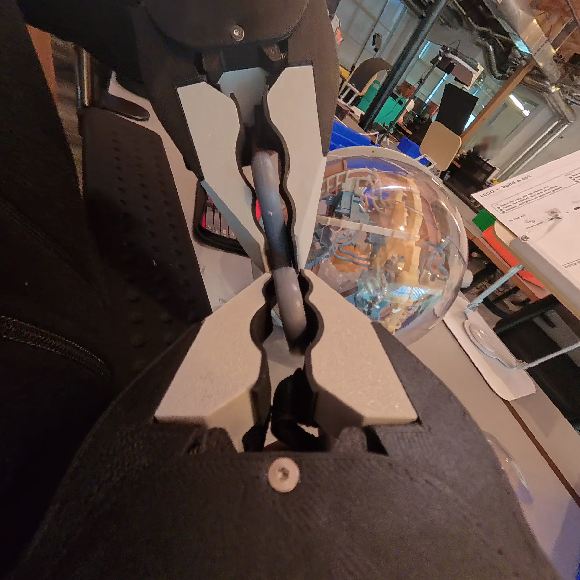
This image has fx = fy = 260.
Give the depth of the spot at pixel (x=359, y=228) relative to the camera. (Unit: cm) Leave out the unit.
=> 20
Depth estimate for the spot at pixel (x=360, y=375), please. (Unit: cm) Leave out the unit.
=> 7
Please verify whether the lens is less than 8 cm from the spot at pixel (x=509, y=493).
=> yep
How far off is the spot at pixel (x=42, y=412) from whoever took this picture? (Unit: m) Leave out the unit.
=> 0.11
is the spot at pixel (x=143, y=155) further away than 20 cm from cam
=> yep
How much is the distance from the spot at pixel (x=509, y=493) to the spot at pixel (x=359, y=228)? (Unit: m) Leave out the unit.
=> 0.17
